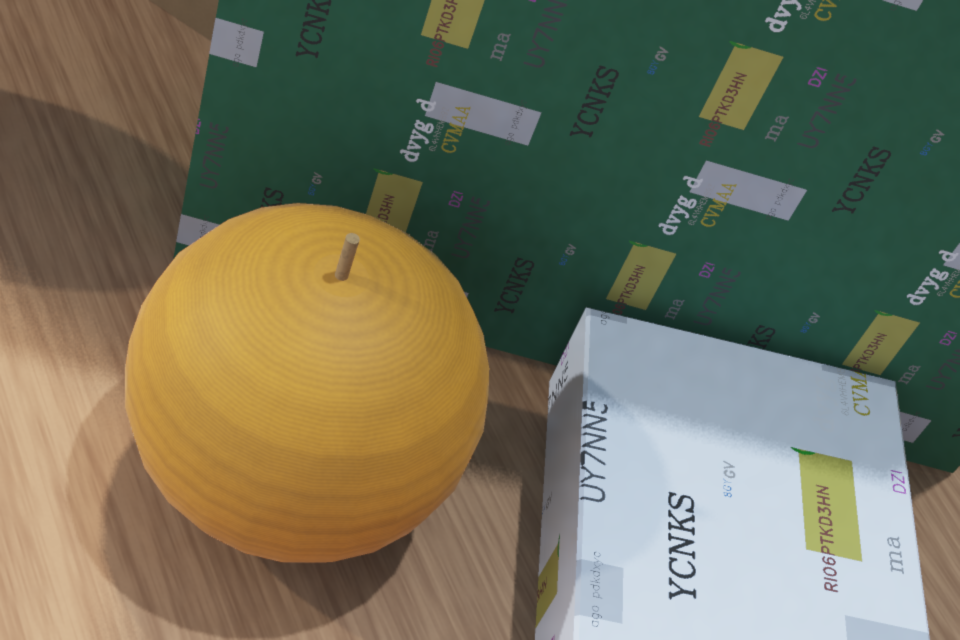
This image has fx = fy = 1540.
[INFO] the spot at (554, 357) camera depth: 36.4 cm
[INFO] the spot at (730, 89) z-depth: 29.9 cm
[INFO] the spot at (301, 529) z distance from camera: 27.9 cm
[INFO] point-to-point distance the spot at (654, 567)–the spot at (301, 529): 7.1 cm
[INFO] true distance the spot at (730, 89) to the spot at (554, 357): 9.0 cm
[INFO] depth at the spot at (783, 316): 34.4 cm
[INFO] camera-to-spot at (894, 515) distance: 32.6 cm
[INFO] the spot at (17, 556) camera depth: 29.9 cm
